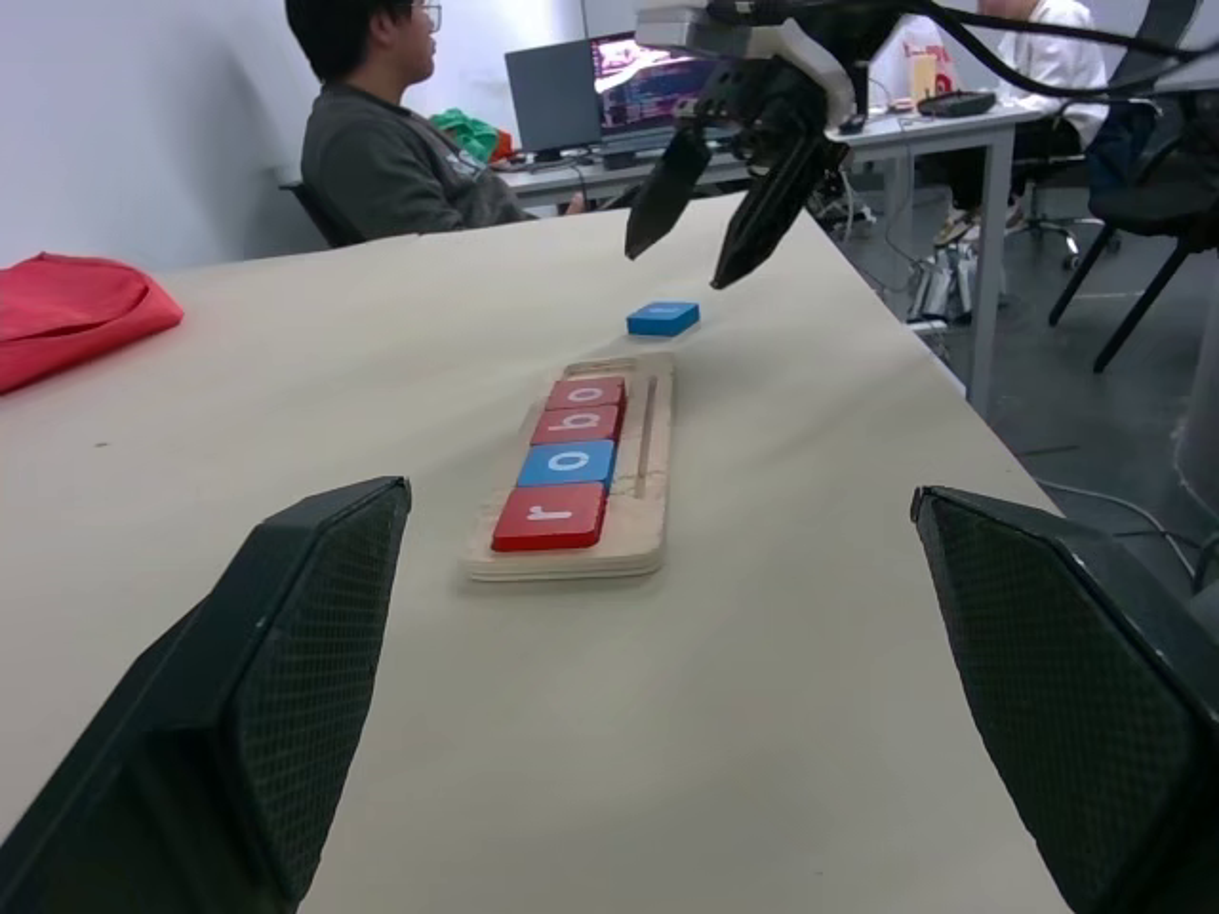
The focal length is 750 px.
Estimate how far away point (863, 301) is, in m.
0.369
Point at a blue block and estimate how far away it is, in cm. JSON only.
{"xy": [553, 465], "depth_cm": 24.4}
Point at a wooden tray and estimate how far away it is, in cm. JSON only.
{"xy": [629, 551], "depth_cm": 20.2}
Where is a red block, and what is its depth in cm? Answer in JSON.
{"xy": [547, 518], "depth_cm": 21.4}
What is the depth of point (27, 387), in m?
0.472
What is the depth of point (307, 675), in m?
0.068
